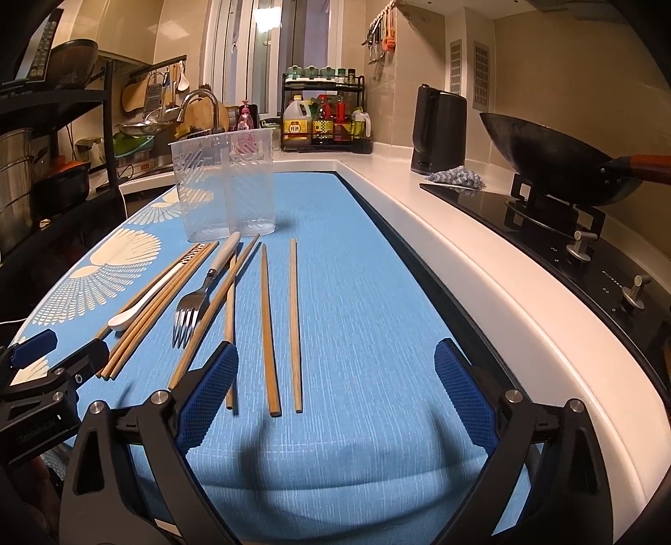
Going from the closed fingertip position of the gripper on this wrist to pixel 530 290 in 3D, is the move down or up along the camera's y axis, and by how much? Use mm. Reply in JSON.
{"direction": "up", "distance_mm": 24}

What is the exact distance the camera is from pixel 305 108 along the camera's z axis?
1019mm

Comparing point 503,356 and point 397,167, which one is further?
point 397,167

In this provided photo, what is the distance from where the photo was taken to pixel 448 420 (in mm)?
132

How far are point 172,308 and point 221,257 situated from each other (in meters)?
0.081

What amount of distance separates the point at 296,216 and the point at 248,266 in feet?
0.564

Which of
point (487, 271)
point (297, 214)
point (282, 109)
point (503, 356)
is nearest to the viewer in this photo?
point (503, 356)

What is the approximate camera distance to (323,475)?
0.348 feet

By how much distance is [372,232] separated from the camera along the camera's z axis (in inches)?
14.77

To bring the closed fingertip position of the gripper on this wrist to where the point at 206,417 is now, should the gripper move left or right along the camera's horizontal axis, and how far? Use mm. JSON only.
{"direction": "left", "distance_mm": 47}

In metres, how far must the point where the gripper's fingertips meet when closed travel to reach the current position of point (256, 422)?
0.070

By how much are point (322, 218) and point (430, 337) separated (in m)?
0.291

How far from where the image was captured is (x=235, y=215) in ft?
1.137

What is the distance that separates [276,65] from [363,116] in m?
0.662

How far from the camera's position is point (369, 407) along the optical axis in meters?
0.144

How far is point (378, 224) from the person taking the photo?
40.5 cm

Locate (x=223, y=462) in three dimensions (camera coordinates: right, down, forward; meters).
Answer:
(-0.061, 0.103, 0.104)

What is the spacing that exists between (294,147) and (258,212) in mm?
881

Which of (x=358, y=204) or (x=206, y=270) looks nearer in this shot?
(x=206, y=270)

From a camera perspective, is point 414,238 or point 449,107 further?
point 449,107

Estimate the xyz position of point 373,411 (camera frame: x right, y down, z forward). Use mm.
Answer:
(23, 84, 141)

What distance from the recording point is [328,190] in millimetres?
591

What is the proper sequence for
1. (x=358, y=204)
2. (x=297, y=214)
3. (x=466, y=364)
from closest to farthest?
1. (x=466, y=364)
2. (x=297, y=214)
3. (x=358, y=204)

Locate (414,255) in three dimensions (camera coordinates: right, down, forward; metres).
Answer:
(0.094, -0.024, 0.299)

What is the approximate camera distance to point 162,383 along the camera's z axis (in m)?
0.140

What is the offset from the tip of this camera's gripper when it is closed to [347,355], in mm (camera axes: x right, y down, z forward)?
(8, 22, 52)

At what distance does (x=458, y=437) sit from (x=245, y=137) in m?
0.383
